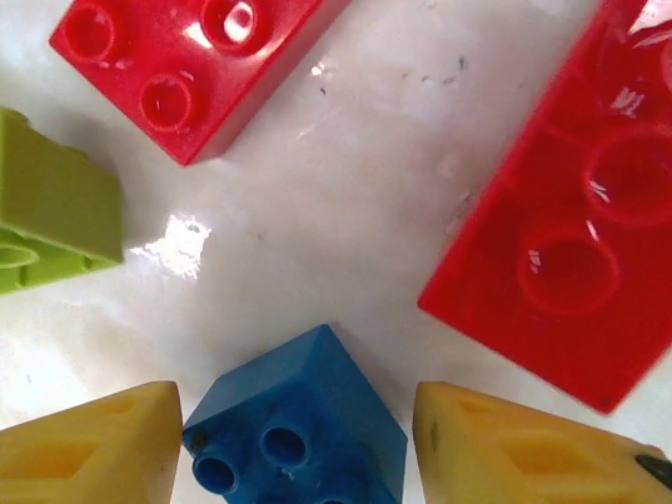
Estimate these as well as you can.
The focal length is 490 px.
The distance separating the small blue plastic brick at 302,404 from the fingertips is 0.8 centimeters.
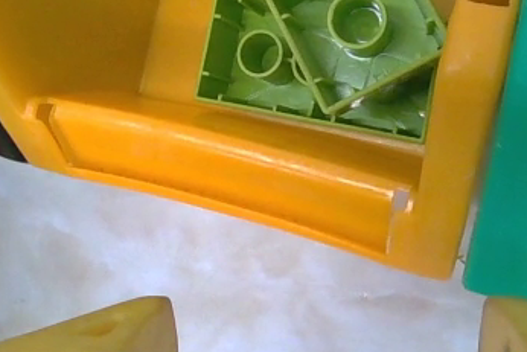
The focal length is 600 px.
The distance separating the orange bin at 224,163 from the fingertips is 5.7 centimeters.
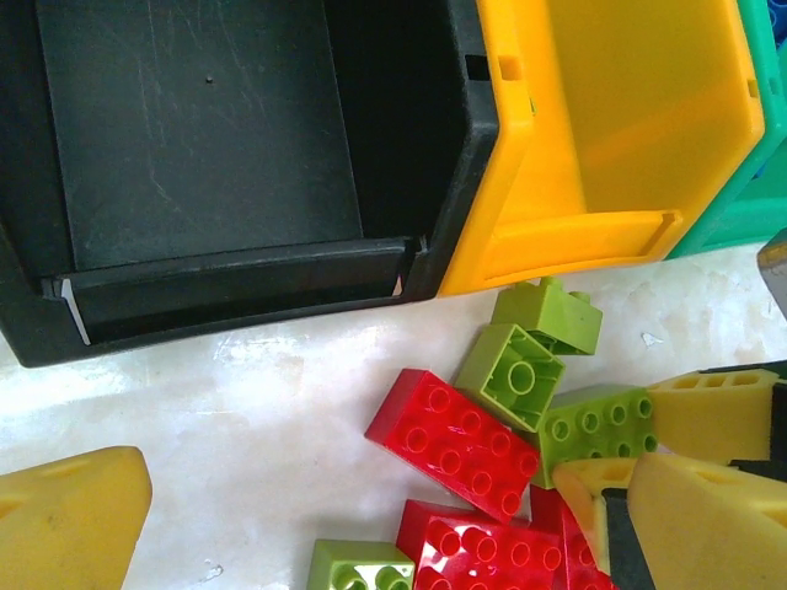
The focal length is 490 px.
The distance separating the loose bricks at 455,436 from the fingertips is 9.3 centimeters.
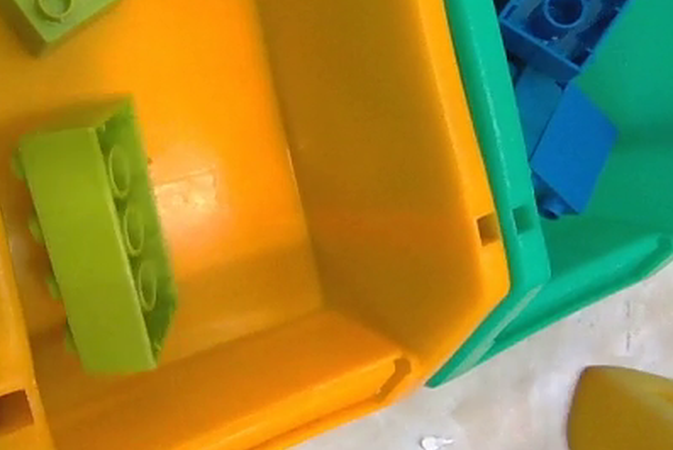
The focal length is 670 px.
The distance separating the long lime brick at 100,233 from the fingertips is 7.3 centimeters.
